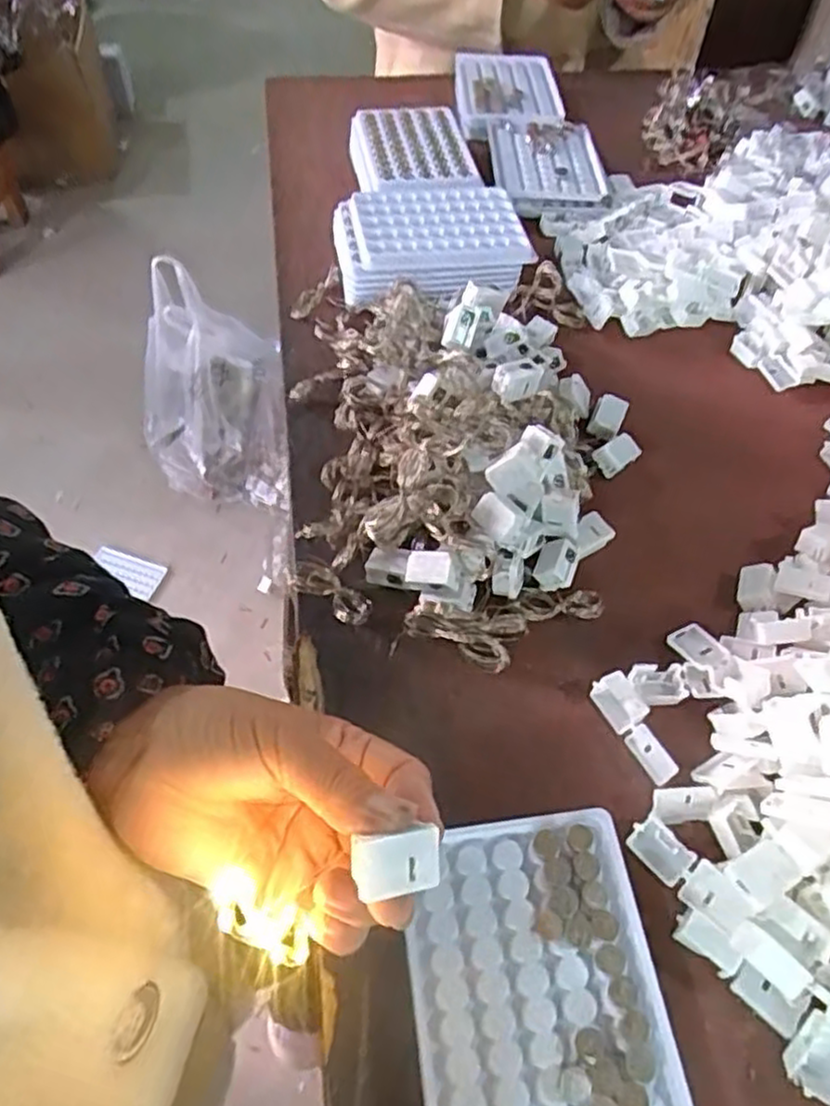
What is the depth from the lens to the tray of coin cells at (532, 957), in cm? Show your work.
Edge pixels: (548, 814), (548, 1105)
True size across the line of sight: about 11.5 cm
Size in pixels = 1105 - 814 = 291 px
Focal length: about 730 px
Depth = focal length * true size / size in pixels = 730 * 11.5 / 291 = 28.8 cm
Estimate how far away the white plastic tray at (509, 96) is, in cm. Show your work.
Edge pixels: (455, 100), (562, 100)
True size across the line of sight: about 10.4 cm
Size in pixels = 562 - 455 = 107 px
Depth = focal length * true size / size in pixels = 730 * 10.4 / 107 = 71.0 cm
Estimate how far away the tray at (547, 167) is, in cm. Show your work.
Edge pixels: (491, 163), (601, 163)
True size across the line of sight: about 9.7 cm
Size in pixels = 601 - 491 = 110 px
Depth = focal length * true size / size in pixels = 730 * 9.7 / 110 = 64.4 cm
